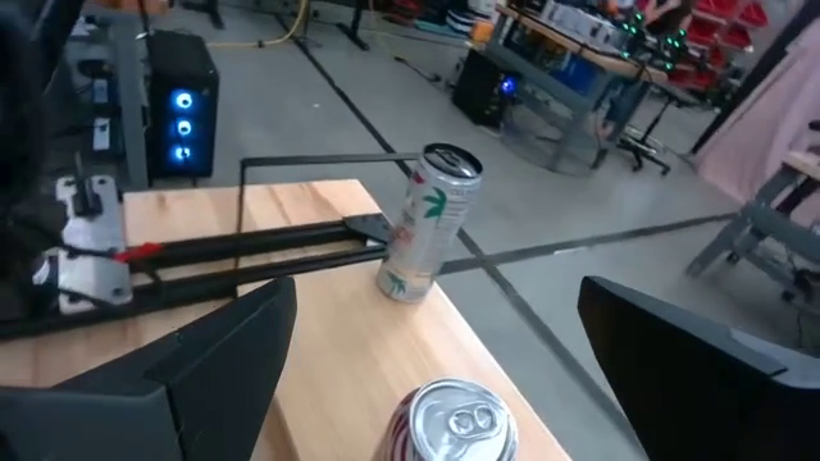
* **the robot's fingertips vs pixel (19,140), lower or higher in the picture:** lower
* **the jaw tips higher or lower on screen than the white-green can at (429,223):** lower
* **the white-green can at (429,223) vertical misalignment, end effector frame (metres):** down: 0.07
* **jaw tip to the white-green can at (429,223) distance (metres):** 0.25
